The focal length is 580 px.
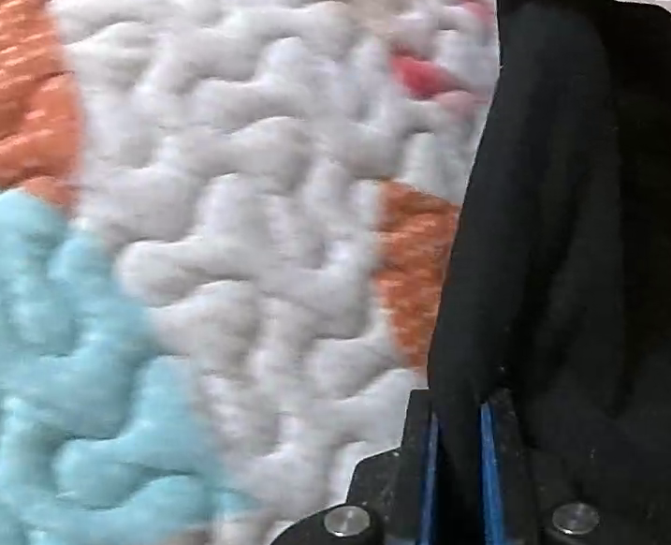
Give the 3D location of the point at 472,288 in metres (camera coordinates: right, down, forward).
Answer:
(0.029, 0.004, 0.121)

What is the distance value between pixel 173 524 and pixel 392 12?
0.152 metres

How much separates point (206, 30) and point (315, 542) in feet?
0.393

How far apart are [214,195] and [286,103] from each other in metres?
0.032

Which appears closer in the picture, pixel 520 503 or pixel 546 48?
pixel 520 503

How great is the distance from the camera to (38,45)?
0.117m

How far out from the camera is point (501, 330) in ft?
0.385

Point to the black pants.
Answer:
(615, 227)

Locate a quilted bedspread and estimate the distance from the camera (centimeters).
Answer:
(203,95), 13.2 centimeters

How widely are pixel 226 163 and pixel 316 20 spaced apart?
0.053 m

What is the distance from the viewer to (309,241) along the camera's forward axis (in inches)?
5.39

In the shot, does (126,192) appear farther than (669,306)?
No

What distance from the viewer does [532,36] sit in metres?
0.134

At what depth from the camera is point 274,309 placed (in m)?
0.129

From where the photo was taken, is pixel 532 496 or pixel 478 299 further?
pixel 478 299

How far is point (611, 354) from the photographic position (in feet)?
0.415

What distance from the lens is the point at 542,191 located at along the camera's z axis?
12.9 cm

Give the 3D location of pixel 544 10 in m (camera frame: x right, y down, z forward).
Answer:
(0.053, -0.070, 0.135)

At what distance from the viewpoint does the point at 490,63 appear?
185mm
